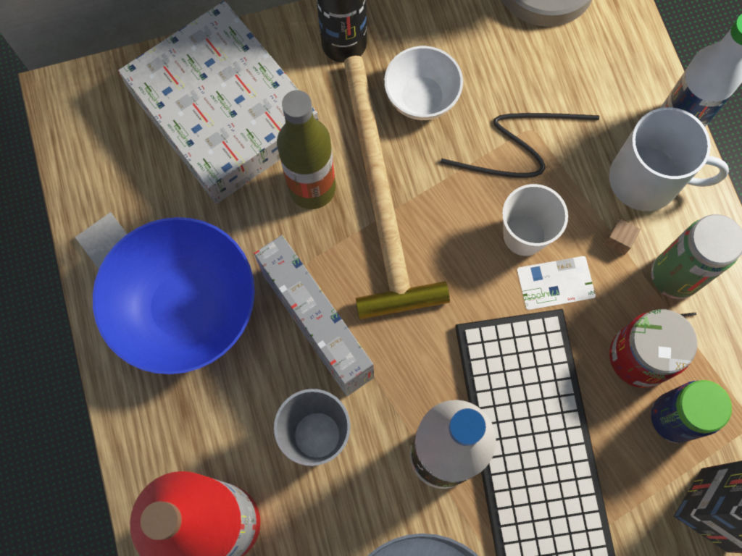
Between the bottle at <306, 153> and the mug at <666, 154>, the greater distance from the camera belongs to the mug.
Measured point to point, the cup at <311, 427> and the tile at <101, 238> are 0.35 m apart.
The distance between the lens and the tile at <101, 238> is 1.12 m.
The cup at <311, 427> appears at a camera distance of 1.05 m.
The actual distance between the mug at <666, 154> and the bottle at <306, 153> is close to 0.47 m.
The depth of pixel <552, 224> is 1.09 m.
Measured point to point, pixel <364, 499> and pixel <237, 316> are 0.26 m apart.
In the real scene, pixel <552, 224> and pixel <368, 352> are separated by 0.27 m, point to point.
